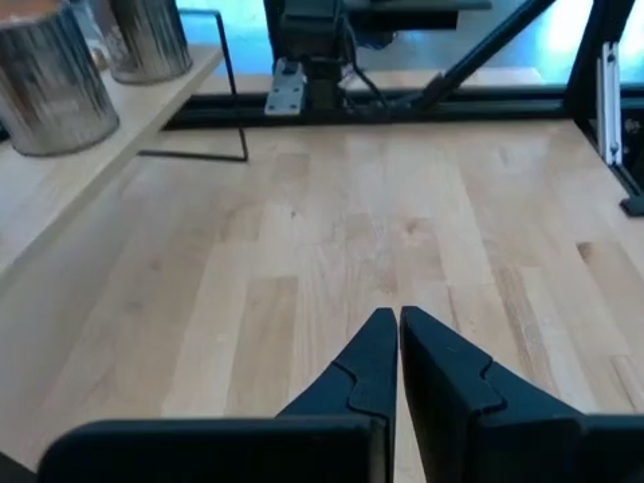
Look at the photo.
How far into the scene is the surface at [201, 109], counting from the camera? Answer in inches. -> Roughly 25.5 in
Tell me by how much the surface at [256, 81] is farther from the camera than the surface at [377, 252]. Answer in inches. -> Roughly 10.9 in
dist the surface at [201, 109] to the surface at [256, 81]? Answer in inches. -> Roughly 4.6 in
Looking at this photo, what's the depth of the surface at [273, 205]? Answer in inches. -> Roughly 19.8 in
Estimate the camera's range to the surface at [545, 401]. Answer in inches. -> Roughly 2.3 in
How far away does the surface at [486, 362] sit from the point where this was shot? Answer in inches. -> Roughly 2.8 in
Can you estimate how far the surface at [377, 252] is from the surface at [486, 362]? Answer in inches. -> Roughly 14.5 in
